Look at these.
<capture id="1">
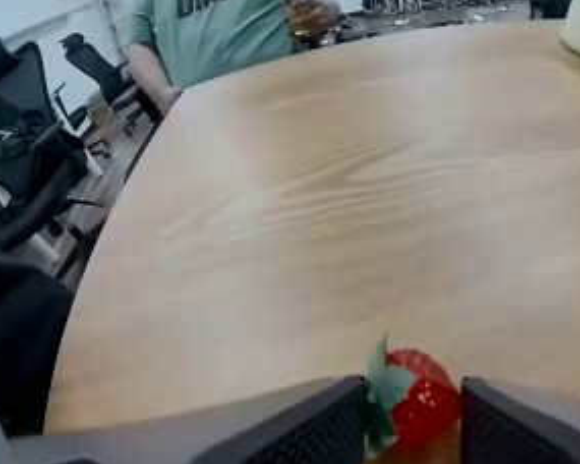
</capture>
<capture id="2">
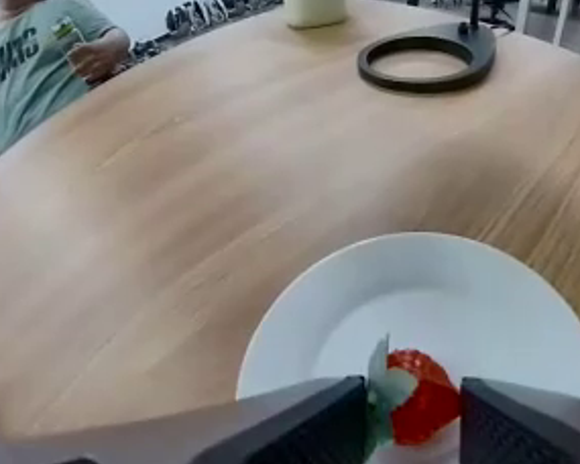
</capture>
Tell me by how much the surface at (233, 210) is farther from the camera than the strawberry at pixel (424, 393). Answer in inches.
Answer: 4.6
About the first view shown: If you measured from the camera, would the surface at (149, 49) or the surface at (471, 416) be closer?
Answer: surface at (471, 416)
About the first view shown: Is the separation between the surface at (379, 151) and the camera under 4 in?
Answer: nope
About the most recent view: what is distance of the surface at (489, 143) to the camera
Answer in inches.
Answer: 7.4
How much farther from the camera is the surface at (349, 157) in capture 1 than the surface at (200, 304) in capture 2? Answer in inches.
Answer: 1.9
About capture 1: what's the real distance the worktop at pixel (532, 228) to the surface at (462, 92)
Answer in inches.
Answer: 7.1
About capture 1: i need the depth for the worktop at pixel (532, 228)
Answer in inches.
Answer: 4.9
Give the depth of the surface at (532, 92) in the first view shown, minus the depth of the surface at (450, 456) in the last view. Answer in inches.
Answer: 4.7
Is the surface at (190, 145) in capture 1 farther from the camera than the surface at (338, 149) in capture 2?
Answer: yep
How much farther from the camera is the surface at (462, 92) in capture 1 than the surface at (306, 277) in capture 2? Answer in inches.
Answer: 3.6
